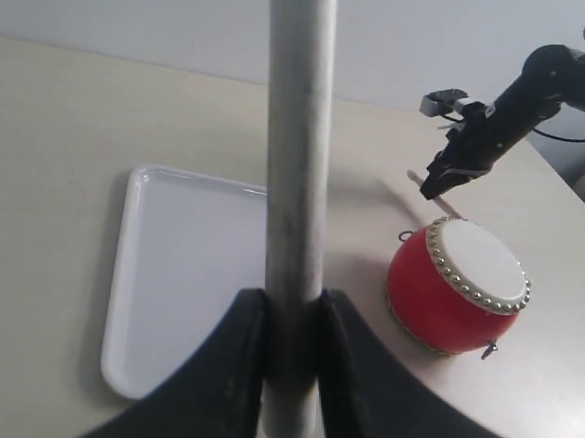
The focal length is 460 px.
range delta the white tray at (189,267) minus the spot at (103,361): 9cm
the drum at (435,297) compared to the spot at (453,428), nearer: the spot at (453,428)
the spot at (317,49)-to-spot at (530,188) depth gap: 81cm
the spot at (7,395) z-depth: 34cm
the spot at (15,173) depth (from camera): 46cm
